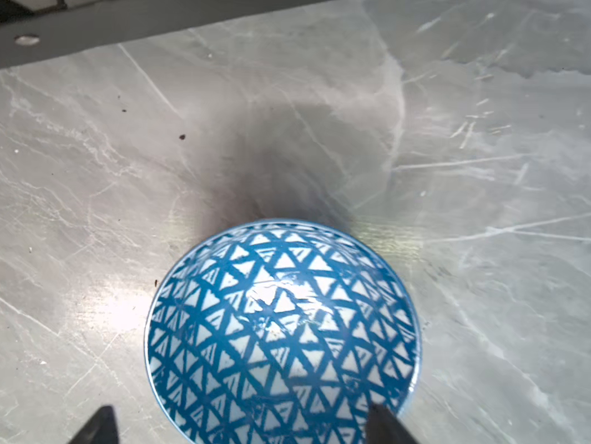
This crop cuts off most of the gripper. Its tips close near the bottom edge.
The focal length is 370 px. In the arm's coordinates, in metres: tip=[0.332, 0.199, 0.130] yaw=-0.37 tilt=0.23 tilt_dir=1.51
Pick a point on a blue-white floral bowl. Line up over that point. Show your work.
Blue-white floral bowl: at (285, 336)
Spot straight below the gripper: (252, 262)
Offset right in the picture ≈ 0.019 m
Offset up in the picture ≈ -0.043 m
Picture right, in the arm's axes = (cos(yaw), sin(yaw)) = (cos(-0.37), sin(-0.37)) = (0.932, -0.362)
Picture up, in the arm's axes = (-sin(yaw), cos(yaw)) = (0.362, 0.932)
Move = offset right × picture right + offset up × picture up = 0.019 × (0.932, -0.362) + (-0.043) × (0.362, 0.932) = (0.002, -0.047) m
New position = tip + move = (0.332, 0.199) + (0.002, -0.047) = (0.334, 0.152) m
Distance to move = √(0.002² + (-0.047)²) = 0.047 m
Lined up before the move (within 0.02 m)? 0.047 ≥ 0.02, so no
